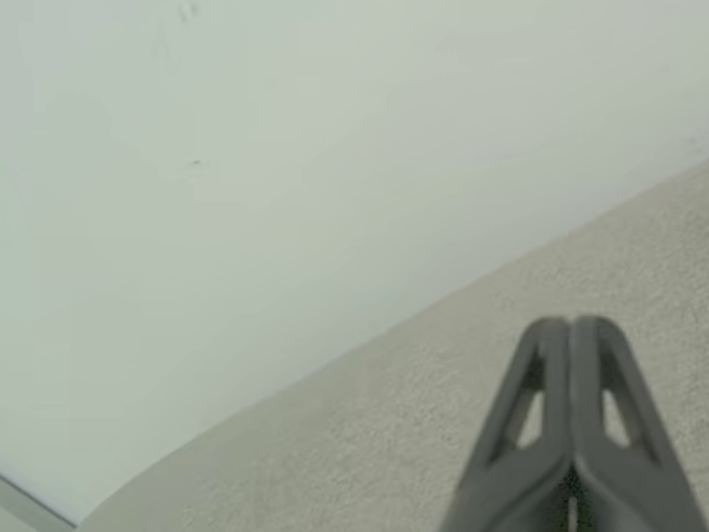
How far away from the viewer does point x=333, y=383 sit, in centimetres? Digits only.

58.8

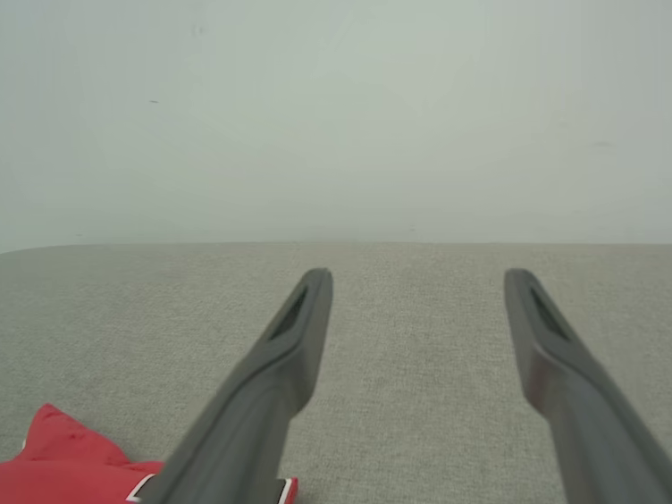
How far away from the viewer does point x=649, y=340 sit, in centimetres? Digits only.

30.2

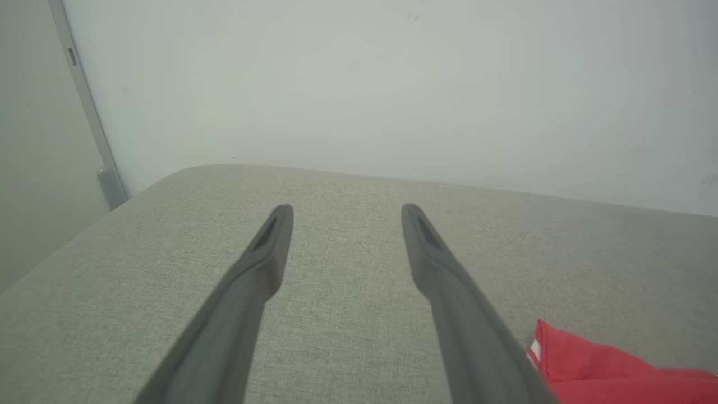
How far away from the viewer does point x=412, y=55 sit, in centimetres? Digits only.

52.9

